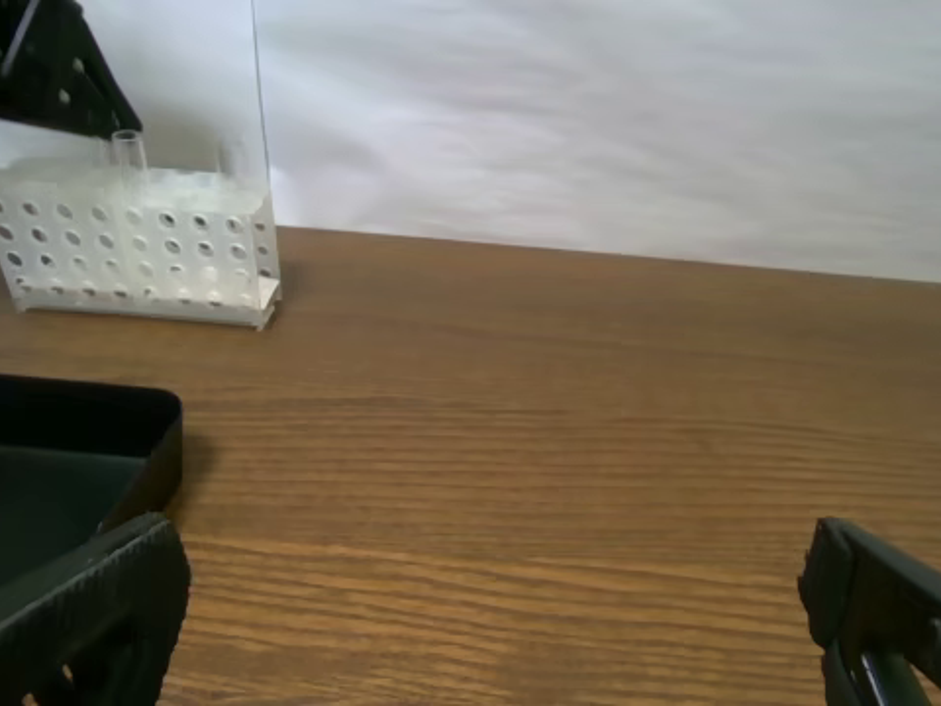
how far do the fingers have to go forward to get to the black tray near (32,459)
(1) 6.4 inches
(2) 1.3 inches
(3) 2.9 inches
(1)
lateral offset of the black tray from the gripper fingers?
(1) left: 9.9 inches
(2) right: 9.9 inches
(1)
